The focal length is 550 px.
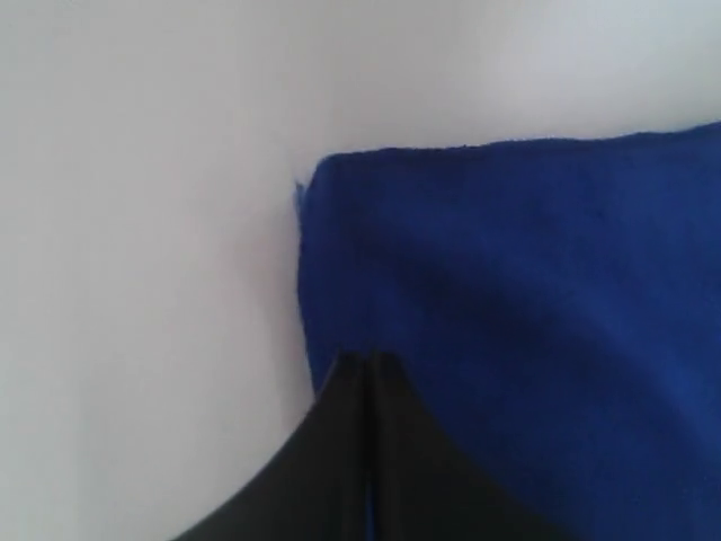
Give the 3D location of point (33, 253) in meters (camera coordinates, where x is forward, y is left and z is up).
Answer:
(0.168, 0.098, -0.002)

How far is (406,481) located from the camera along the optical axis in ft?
0.234

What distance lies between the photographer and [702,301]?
0.215 meters

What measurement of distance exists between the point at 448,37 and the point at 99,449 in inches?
7.75

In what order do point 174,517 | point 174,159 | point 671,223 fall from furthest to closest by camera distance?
point 671,223 > point 174,159 > point 174,517

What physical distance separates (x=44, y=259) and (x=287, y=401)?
3.39 inches

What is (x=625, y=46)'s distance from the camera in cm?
25.1

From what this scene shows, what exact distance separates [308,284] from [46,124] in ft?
0.320

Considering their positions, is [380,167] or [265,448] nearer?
[265,448]

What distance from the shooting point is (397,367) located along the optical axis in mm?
108

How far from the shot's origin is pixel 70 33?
0.614 feet

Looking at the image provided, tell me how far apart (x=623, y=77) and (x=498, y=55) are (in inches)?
2.32

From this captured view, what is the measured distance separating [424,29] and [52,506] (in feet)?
0.688

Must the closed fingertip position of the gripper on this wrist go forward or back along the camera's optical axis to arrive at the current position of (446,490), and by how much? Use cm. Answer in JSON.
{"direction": "back", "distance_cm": 5.0}

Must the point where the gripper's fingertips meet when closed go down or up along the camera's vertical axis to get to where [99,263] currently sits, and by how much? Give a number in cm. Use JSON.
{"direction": "up", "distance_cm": 2.6}

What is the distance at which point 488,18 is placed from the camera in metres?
0.239

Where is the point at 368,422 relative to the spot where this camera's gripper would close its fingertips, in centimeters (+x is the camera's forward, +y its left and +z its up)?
(-2.7, 0.0, 0.2)

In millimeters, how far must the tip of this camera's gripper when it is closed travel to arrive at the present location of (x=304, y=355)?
69

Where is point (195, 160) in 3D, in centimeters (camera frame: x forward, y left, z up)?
(19.0, 5.6, 2.9)

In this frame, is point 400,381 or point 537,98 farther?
point 537,98

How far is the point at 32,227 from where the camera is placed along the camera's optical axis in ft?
0.556

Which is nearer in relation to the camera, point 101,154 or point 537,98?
point 101,154

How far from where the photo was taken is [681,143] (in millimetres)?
236

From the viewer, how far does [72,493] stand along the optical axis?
0.156 meters

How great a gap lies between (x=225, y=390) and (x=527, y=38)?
0.189m

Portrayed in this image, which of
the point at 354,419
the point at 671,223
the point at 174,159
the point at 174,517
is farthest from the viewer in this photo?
the point at 671,223

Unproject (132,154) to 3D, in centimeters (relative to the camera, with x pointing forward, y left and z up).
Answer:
(18.4, 7.4, 3.0)
